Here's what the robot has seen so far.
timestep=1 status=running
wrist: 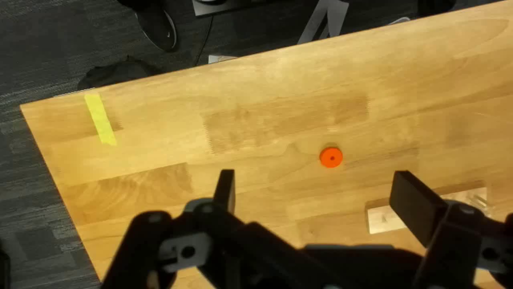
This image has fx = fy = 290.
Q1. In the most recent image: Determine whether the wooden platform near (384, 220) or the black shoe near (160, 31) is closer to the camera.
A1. wooden platform

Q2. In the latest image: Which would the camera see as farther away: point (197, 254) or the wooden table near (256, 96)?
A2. wooden table near (256, 96)

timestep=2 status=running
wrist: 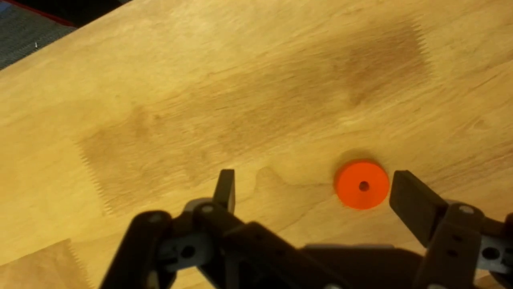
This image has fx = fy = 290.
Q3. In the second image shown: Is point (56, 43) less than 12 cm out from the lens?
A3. Nope

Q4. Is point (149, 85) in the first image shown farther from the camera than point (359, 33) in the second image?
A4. Yep

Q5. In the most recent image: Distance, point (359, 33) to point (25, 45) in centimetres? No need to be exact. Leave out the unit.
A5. 137

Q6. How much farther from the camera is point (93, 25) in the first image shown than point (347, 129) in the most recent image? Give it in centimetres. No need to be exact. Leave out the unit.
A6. 98

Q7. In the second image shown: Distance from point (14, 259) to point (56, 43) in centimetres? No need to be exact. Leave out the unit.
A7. 20

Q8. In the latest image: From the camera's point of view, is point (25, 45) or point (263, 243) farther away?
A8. point (25, 45)

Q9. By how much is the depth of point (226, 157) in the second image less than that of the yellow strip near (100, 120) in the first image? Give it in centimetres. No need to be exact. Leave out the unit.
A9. 25

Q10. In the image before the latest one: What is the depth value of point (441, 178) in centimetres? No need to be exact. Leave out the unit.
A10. 53

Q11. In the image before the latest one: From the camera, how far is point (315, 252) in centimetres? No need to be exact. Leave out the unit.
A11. 9

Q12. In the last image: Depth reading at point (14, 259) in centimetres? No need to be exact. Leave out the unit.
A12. 27

